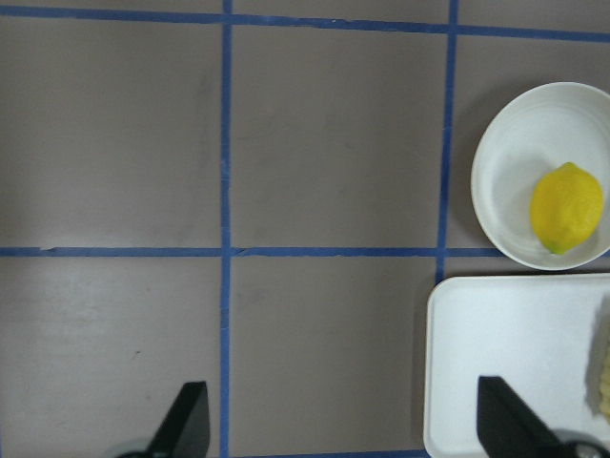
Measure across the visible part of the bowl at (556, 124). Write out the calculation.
Physical span ~ 19.3 cm
Opposite edges: (540, 86), (540, 268)
Span in pixels = 268 - 86 = 182 px
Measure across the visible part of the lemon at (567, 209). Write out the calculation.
Physical span ~ 7.8 cm
Opposite edges: (547, 173), (585, 239)
Span in pixels = sqrt((585 - 547)**2 + (239 - 173)**2) = 76 px
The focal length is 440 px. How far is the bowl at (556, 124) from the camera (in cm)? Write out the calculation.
Distance = focal length * physical span / span in pixels = 440 * 19.3 / 182 = 46.7 cm
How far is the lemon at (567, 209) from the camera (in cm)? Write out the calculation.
Distance = focal length * physical span / span in pixels = 440 * 7.8 / 76 = 45.2 cm
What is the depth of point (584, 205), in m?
0.440
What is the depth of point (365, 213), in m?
0.484
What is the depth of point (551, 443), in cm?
11.1
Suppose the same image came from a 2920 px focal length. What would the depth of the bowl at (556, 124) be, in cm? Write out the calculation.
Distance = focal length * physical span / span in pixels = 2920 * 19.3 / 182 = 309.6 cm
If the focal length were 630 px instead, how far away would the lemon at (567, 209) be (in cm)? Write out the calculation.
Distance = focal length * physical span / span in pixels = 630 * 7.8 / 76 = 64.7 cm
